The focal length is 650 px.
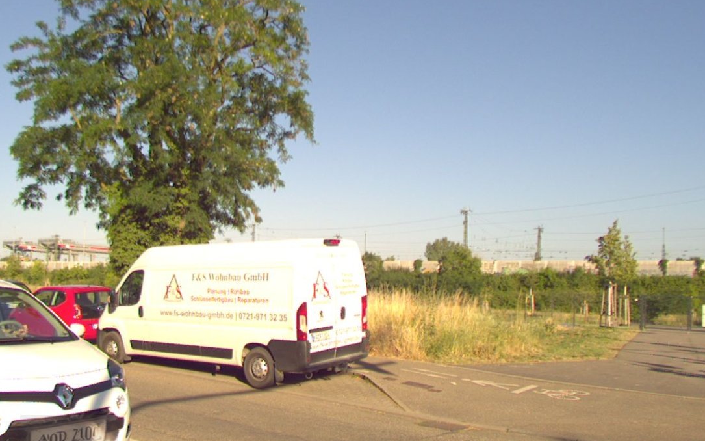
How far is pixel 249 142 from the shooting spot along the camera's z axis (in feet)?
77.6

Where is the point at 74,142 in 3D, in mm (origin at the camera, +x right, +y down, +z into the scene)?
(-10496, -2882, 23573)

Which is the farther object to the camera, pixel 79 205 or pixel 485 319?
pixel 79 205

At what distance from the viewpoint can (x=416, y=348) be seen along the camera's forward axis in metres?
14.4

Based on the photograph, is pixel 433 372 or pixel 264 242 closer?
pixel 264 242

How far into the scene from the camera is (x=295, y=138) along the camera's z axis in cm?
2782

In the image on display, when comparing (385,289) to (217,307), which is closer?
(217,307)

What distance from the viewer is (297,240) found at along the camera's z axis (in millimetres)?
10728

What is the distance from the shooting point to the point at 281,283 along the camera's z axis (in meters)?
10.4

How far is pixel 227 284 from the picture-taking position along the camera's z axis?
1102cm

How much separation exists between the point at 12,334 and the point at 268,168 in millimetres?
18399

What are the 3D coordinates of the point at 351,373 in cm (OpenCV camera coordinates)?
(-3, 272, 1184)

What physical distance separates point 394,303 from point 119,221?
11.4 metres

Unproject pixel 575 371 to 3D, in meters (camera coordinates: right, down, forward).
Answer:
(4.66, 3.12, 14.31)

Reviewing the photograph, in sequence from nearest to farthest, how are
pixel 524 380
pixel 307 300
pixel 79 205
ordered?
pixel 307 300 < pixel 524 380 < pixel 79 205

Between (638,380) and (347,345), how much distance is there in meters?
5.95

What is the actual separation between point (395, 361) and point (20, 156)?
1379 centimetres

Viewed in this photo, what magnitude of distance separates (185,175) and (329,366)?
1350 centimetres

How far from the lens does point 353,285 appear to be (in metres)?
11.5

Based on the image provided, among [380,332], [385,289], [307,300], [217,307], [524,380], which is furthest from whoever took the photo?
[385,289]

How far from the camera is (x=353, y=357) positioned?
1141 cm

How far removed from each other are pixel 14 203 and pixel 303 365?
54.8ft

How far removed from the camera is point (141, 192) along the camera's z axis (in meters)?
21.6
